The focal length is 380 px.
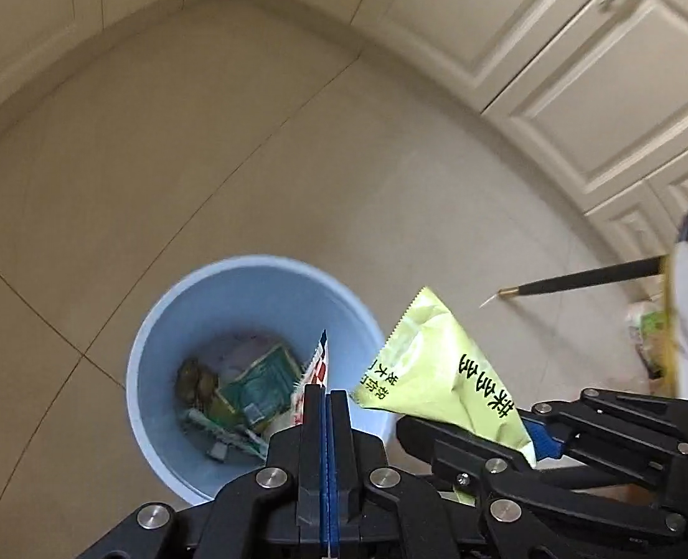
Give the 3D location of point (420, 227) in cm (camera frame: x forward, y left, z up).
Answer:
(74.4, -15.0, 10.2)

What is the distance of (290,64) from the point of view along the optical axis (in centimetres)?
79.0

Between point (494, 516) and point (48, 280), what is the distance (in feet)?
2.08

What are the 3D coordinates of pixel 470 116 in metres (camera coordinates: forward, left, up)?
(0.946, -0.345, 0.444)

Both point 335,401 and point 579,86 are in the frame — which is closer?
point 335,401

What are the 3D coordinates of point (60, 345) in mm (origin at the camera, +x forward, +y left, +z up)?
(448, 412, -92)

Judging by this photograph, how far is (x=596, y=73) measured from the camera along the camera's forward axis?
66.3 cm

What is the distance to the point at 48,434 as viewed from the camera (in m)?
0.40

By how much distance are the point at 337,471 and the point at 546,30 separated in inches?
37.79

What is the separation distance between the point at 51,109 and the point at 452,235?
0.86m

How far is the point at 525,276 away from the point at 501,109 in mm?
457

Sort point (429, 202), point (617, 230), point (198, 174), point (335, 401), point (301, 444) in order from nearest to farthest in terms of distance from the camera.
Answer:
point (301, 444)
point (335, 401)
point (198, 174)
point (429, 202)
point (617, 230)

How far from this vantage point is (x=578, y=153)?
0.87 metres

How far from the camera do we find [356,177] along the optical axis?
733mm

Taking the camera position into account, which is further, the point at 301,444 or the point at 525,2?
the point at 525,2

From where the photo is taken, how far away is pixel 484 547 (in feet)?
0.20

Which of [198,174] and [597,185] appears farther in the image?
[597,185]

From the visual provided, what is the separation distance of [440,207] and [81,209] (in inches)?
26.81

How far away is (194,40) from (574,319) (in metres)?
1.13

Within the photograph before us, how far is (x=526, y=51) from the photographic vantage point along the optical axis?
0.73 metres

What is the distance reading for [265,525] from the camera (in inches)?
2.61

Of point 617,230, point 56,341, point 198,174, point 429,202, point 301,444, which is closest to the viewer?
point 301,444

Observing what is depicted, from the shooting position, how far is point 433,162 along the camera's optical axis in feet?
2.70
